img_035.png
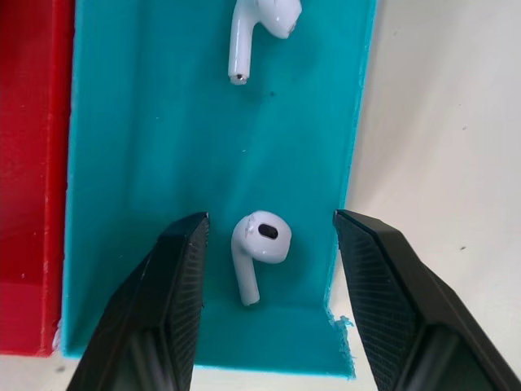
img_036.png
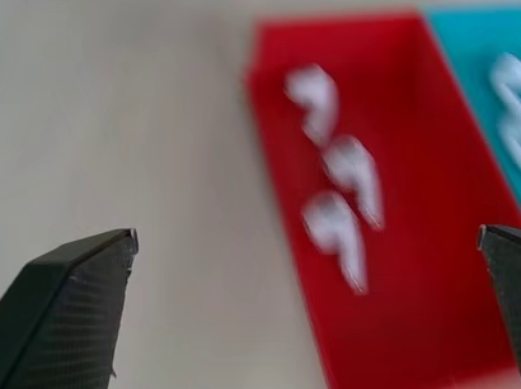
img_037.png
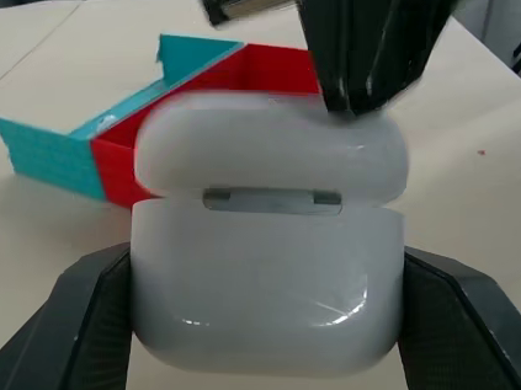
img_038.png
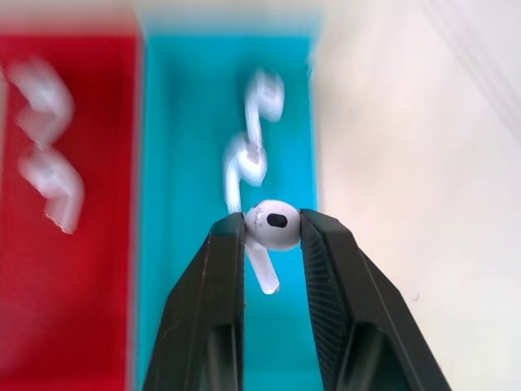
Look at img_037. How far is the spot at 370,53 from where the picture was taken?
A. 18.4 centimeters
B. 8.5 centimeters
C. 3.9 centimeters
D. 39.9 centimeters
B
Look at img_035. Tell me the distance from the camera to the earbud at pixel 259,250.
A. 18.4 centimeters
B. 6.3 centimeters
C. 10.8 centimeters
C
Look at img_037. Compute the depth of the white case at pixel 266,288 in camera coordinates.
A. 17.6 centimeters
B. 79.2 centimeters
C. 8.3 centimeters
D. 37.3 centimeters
C
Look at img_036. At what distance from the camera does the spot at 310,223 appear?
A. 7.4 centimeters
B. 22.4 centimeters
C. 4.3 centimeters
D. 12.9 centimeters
B
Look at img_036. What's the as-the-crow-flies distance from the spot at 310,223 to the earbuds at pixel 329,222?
0.9 centimeters
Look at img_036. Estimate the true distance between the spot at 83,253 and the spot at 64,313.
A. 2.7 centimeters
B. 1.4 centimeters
B
